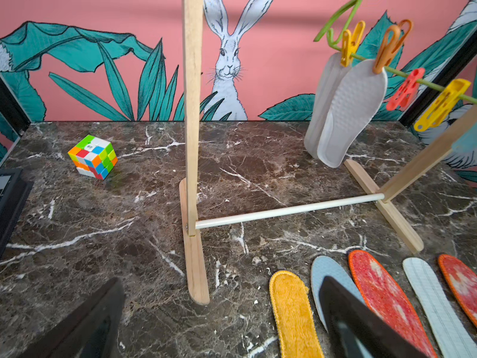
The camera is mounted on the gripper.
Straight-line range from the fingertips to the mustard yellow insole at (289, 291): 27.0 cm.
